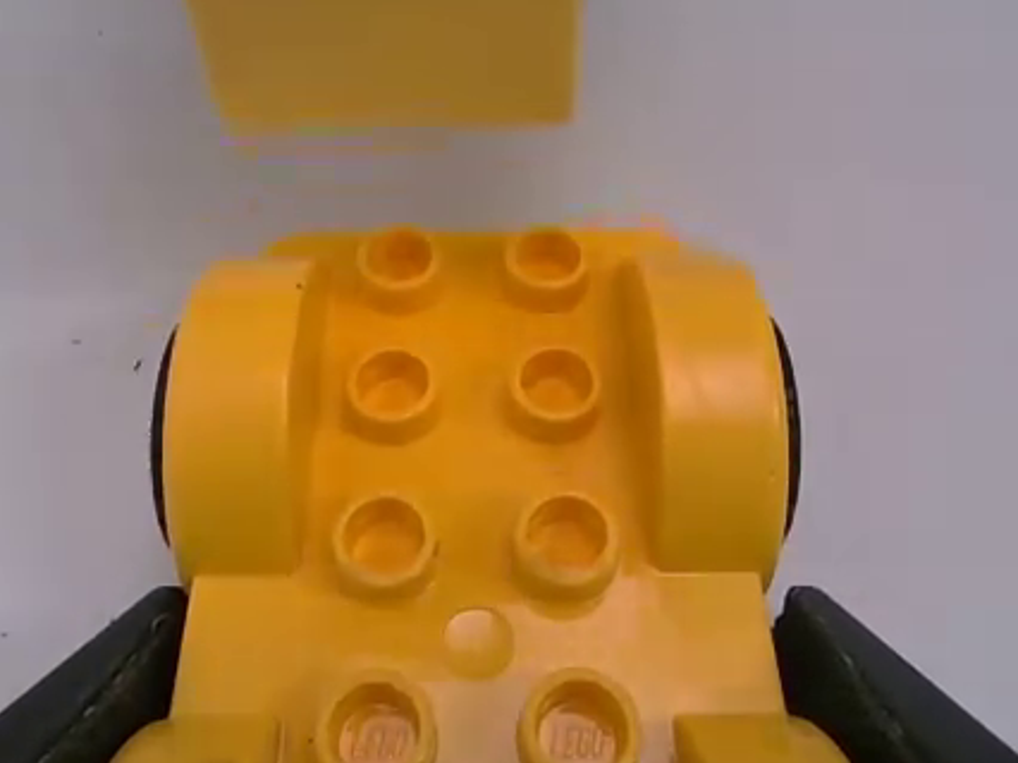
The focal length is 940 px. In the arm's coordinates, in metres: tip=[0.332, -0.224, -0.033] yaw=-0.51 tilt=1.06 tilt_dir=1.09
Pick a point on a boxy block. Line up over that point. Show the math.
Boxy block: at (383, 32)
Going straight down, the gripper lands at: (474, 647)
Offset right in the picture: about -0.004 m
Offset up in the picture: about 0.036 m
Picture right, in the arm's axes = (cos(yaw), sin(yaw)) = (cos(-0.51), sin(-0.51)) = (0.873, -0.488)
Picture up, in the arm's axes = (-sin(yaw), cos(yaw)) = (0.488, 0.873)
Move = offset right * picture right + offset up * picture up = -0.004 * (0.873, -0.488) + 0.036 * (0.488, 0.873) = (0.014, 0.033) m
New position = tip + move = (0.332, -0.224) + (0.014, 0.033) = (0.346, -0.191) m
Distance to move = sqrt(0.014^2 + 0.033^2) = 0.036 m
Lined up already (within 0.02 m)? 0.036 >= 0.02, so no
